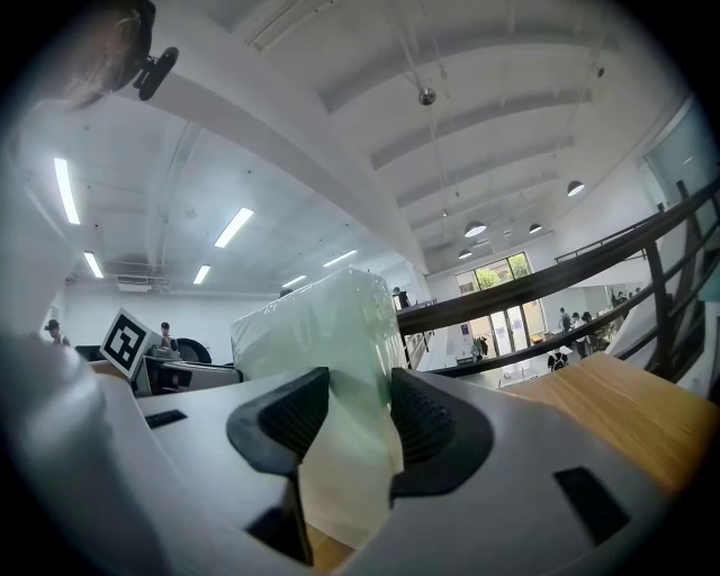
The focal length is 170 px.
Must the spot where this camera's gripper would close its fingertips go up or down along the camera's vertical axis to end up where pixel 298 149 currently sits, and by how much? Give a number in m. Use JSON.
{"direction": "up", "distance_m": 0.980}

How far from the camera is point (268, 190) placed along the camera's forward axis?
285.9 cm

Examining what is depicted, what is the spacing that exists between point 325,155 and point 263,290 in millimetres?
5933

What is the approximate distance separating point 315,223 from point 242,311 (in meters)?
4.089

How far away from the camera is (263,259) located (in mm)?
5177

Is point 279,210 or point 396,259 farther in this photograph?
point 396,259

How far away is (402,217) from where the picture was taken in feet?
15.536

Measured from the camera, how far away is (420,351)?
2.416 meters

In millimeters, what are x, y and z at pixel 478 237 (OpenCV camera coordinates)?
(4552, -1778, 5486)

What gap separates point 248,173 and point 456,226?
6.390 metres

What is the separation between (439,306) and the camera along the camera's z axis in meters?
0.528

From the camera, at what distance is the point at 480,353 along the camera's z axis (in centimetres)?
628.4

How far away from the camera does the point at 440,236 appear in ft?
20.238

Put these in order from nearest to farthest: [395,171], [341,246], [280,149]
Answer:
[280,149] < [395,171] < [341,246]

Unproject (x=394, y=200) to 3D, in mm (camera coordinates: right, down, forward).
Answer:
(948, -2193, 4097)

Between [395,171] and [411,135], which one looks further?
[395,171]

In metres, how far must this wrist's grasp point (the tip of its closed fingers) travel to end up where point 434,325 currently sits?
0.510

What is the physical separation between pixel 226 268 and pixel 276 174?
3.801m

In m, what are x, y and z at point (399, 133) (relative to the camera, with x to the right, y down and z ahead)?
(0.748, -2.697, 2.371)

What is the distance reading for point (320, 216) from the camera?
416.6 cm

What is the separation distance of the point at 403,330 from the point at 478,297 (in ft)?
0.900

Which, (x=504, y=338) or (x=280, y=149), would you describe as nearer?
(x=280, y=149)

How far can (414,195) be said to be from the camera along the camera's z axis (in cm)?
401.0

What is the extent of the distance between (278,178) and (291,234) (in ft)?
6.489

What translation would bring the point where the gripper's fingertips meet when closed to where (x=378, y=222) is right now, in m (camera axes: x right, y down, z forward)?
(0.293, -0.922, 2.146)

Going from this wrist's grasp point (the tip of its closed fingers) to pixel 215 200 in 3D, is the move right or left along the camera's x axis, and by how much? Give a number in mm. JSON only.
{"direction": "left", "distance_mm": 2738}

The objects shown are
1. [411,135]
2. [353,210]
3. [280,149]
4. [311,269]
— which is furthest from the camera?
[311,269]
